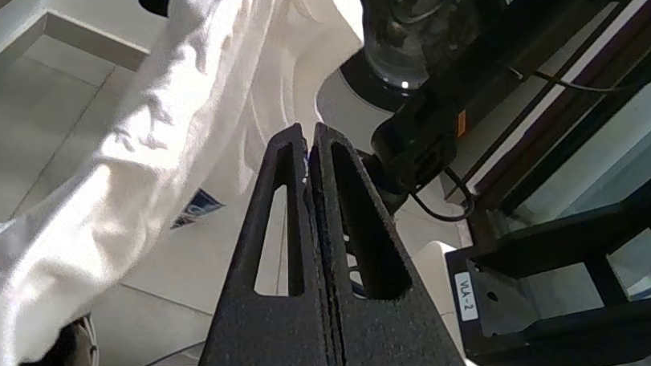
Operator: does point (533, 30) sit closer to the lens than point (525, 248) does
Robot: no
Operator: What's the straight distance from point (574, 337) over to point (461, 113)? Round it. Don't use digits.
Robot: thirty-two centimetres
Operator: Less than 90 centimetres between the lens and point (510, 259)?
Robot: yes
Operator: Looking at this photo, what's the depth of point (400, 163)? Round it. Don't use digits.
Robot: sixty-five centimetres
